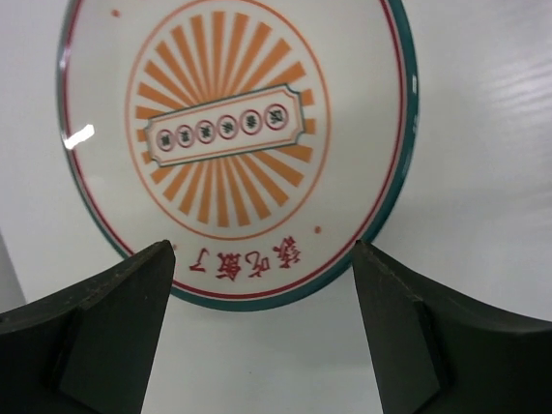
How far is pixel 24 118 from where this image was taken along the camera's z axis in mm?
273

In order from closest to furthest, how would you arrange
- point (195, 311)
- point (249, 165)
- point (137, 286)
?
point (137, 286) < point (249, 165) < point (195, 311)

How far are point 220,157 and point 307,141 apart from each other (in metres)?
0.050

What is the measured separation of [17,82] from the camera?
0.268 meters

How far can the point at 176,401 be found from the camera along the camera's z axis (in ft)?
0.861

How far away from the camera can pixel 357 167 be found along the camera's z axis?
0.547ft

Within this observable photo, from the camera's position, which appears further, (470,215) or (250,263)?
(250,263)

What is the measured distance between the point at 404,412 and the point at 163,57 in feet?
0.637

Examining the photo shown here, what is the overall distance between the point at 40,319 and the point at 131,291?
0.034m

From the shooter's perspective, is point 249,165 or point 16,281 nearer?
point 249,165

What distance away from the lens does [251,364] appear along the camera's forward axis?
0.227 metres

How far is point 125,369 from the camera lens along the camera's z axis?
10.4 cm

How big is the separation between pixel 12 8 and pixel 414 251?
30.0cm

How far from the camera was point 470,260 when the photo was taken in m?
0.162

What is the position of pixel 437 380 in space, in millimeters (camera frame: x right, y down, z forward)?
(31, 34, 73)

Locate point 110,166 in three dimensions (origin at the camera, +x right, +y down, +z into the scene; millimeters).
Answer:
(-99, -24, 227)

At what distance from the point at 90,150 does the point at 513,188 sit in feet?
0.726

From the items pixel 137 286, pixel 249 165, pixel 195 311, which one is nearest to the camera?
pixel 137 286

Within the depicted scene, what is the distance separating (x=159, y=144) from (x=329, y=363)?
0.153 m

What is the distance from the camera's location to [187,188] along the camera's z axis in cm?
21.4

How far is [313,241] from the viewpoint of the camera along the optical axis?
181 millimetres

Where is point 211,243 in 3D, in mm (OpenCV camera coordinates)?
(-36, 20, 211)
